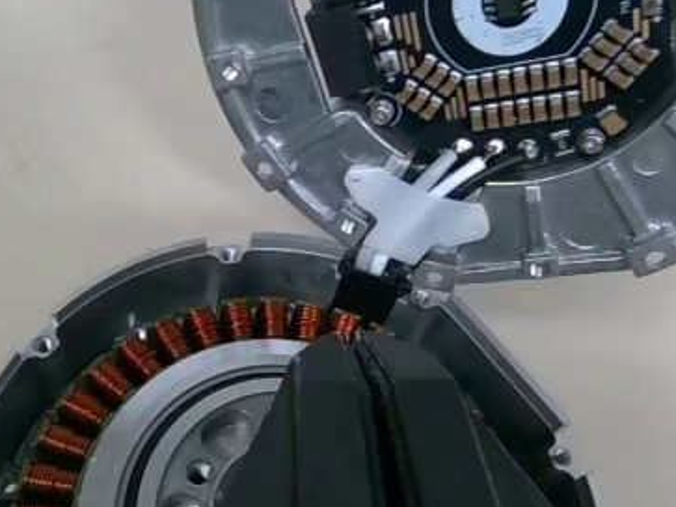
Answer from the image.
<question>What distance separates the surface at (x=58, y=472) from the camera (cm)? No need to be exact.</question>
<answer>10 centimeters</answer>
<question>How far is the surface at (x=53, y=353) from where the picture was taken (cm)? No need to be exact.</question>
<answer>11 centimeters</answer>
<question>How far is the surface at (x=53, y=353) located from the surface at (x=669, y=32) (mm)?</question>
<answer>102 millimeters</answer>
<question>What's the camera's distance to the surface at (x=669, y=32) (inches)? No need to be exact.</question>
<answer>4 inches</answer>
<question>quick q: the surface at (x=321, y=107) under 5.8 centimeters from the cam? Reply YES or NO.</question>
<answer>NO</answer>
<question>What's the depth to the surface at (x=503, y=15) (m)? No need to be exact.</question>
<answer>0.11 meters</answer>
